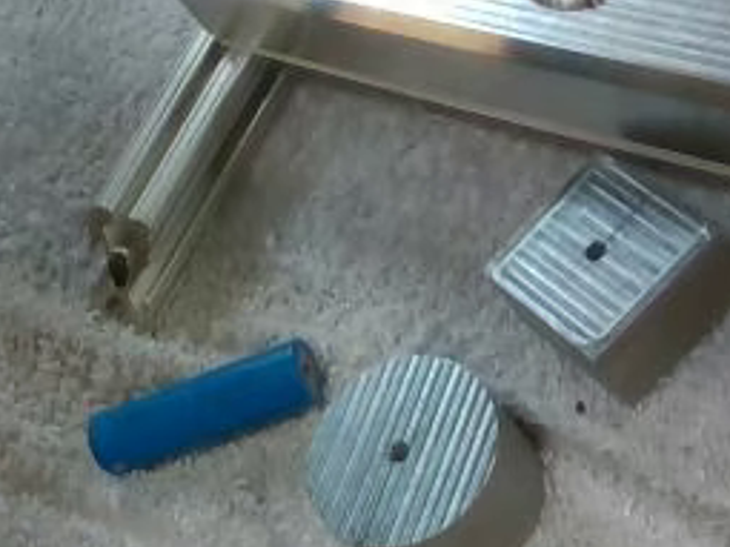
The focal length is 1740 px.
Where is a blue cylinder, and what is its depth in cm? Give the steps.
Location: (279, 385)
Opposite edges: (92, 452), (323, 366)
Span in the image = √((323 - 92)² + (452 - 366)²) = 246 px
Physical span ≈ 6.7 cm
Distance = focal length × physical span / span in the image = 1740 × 6.7 / 246 = 47.4 cm
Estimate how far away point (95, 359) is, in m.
0.508
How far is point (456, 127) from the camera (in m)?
0.473
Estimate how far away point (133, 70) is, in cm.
55.2
